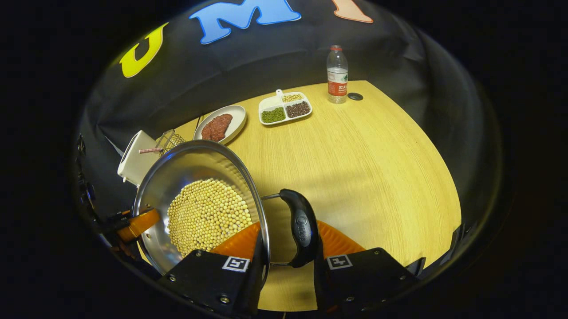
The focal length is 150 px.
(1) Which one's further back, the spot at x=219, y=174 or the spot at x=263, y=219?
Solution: the spot at x=219, y=174
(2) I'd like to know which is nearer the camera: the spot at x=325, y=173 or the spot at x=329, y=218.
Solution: the spot at x=329, y=218
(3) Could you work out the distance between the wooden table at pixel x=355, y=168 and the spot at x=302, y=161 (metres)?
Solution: approx. 0.098 metres
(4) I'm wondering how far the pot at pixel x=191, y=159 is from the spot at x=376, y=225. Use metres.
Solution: approx. 0.321 metres
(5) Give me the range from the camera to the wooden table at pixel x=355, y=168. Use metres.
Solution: approx. 0.229 metres
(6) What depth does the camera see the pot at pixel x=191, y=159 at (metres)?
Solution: approx. 0.202 metres
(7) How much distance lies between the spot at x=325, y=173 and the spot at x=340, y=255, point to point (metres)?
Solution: approx. 0.181 metres
